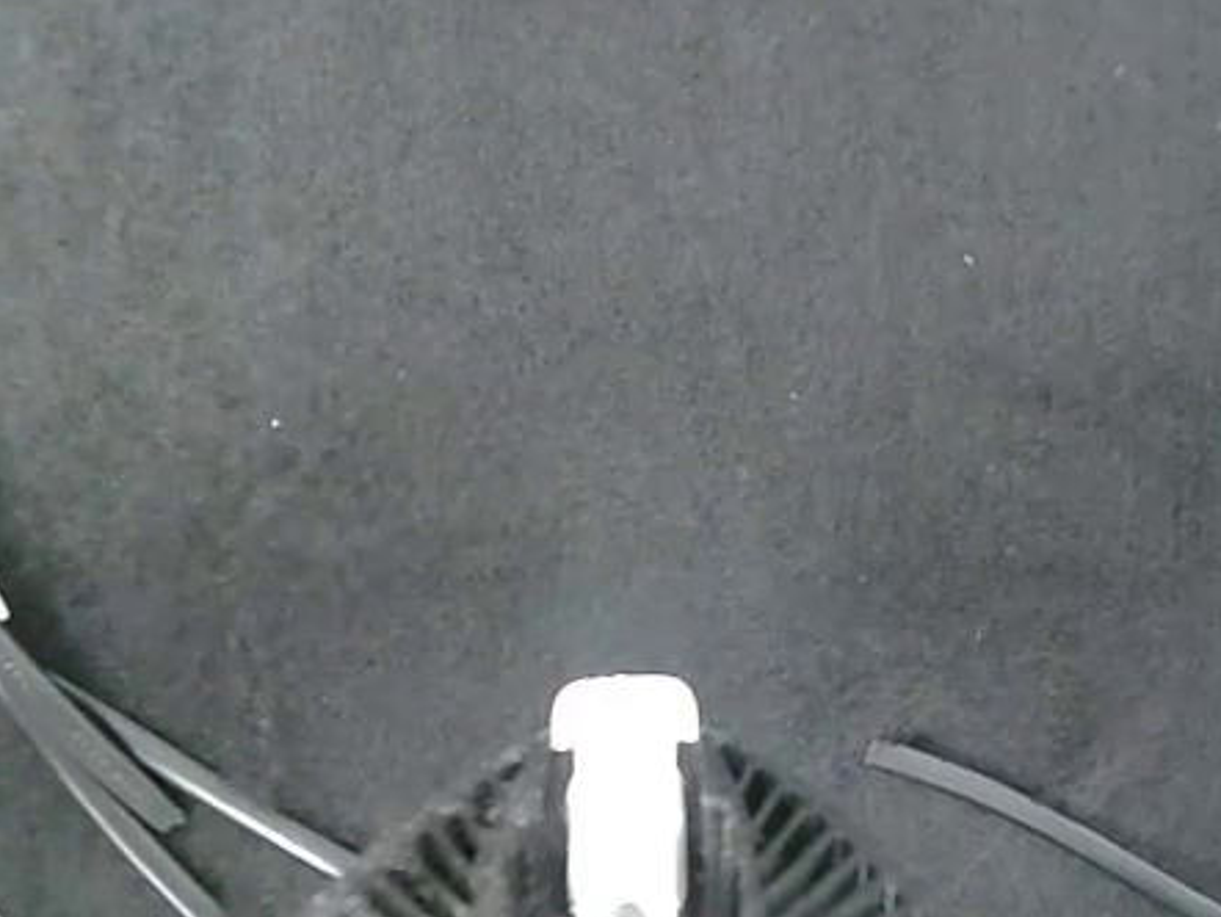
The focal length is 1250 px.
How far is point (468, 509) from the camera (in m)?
0.187
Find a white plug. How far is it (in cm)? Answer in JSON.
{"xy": [625, 810], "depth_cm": 12.1}
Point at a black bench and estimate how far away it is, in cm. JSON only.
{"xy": [998, 330], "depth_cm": 19.3}
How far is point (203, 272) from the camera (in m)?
0.182
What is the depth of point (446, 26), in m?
0.183
